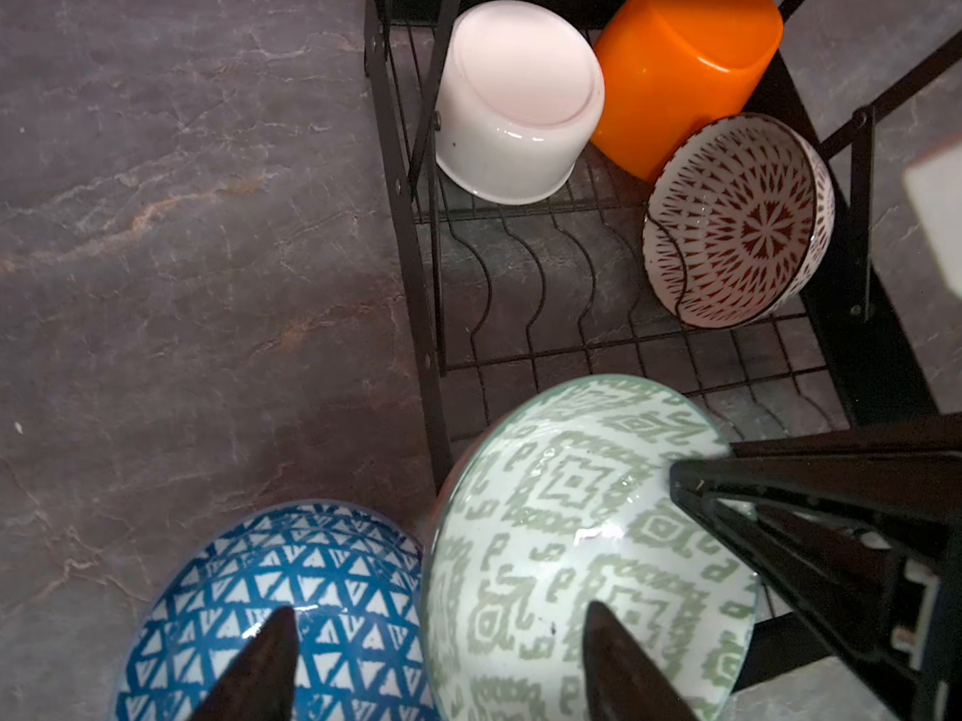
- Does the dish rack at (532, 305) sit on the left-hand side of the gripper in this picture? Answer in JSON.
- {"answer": false}
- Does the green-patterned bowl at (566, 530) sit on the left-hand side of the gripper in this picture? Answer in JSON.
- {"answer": false}
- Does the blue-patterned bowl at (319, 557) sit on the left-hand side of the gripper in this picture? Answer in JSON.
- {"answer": true}
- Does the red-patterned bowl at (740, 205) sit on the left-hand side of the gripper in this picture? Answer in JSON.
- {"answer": false}
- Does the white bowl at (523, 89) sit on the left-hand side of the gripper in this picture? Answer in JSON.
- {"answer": false}
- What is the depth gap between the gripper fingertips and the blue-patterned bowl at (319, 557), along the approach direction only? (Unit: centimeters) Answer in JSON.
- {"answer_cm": 9}
